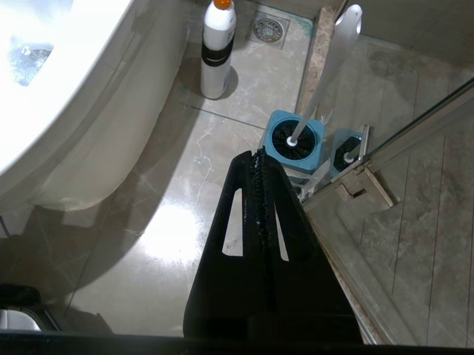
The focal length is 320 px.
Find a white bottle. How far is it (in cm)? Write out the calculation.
Location: (217, 50)
Opposite edges: (201, 48), (232, 50)
Size in pixels = sqrt((232 - 201)^2 + (50 - 48)^2) = 31 px
True size ≈ 5.9 cm
Depth = focal length * true size / size in pixels = 320 * 5.9 / 31 = 60.9 cm
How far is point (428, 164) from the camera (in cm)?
73.7
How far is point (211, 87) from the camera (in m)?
0.715
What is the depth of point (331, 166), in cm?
49.3
